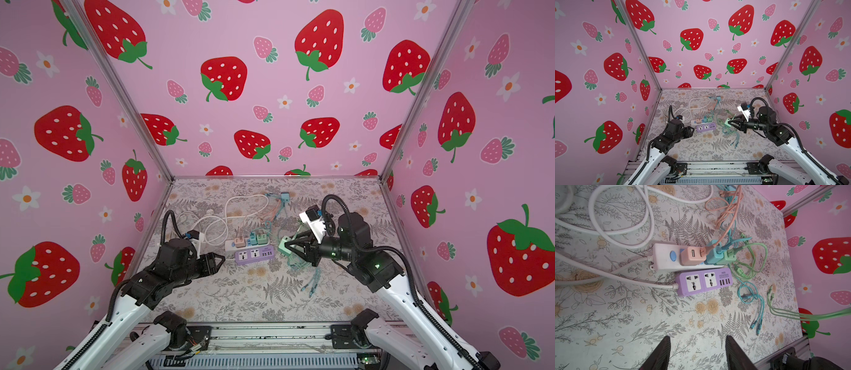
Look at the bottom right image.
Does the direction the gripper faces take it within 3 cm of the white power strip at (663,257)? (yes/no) no
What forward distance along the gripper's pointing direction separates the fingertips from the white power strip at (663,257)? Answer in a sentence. The white power strip at (663,257) lies ahead of the gripper tips, along the gripper axis, by 0.148 m.
